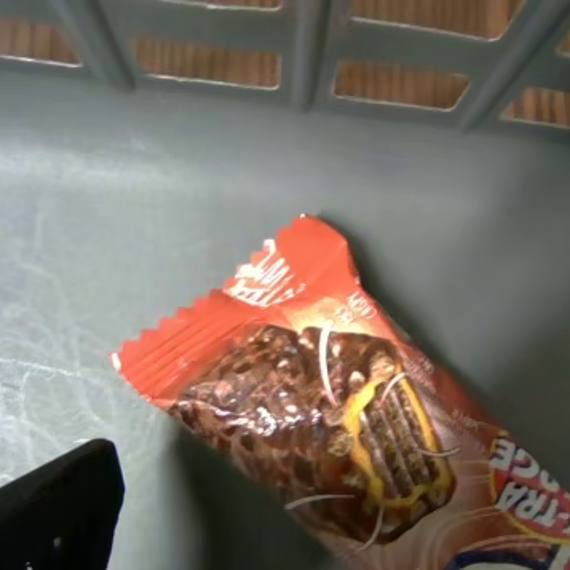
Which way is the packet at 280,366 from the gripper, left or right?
left
